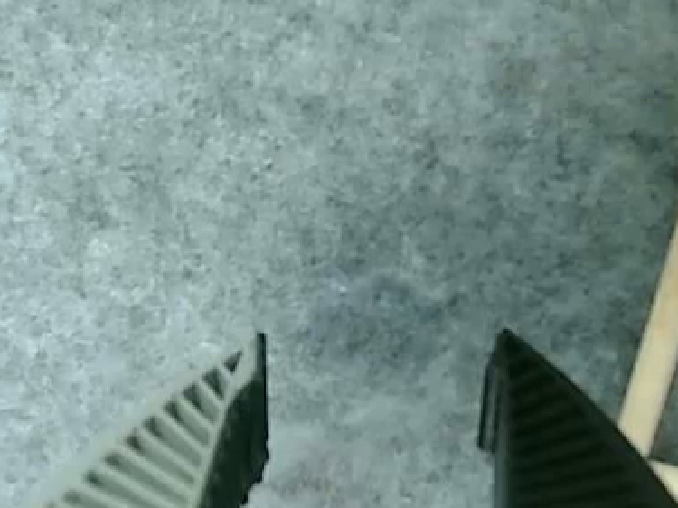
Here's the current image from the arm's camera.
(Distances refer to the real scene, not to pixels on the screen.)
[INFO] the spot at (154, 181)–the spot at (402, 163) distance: 3.7 centimetres
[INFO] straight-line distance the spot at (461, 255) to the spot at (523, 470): 3.7 centimetres
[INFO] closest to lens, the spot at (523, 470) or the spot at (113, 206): The spot at (523, 470)
